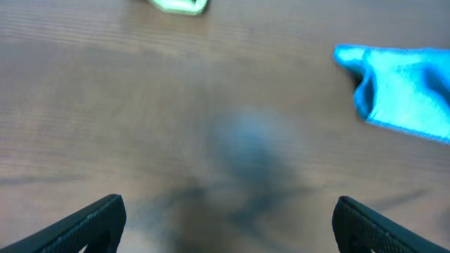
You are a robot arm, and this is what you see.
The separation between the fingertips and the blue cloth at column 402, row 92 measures 0.300 meters.
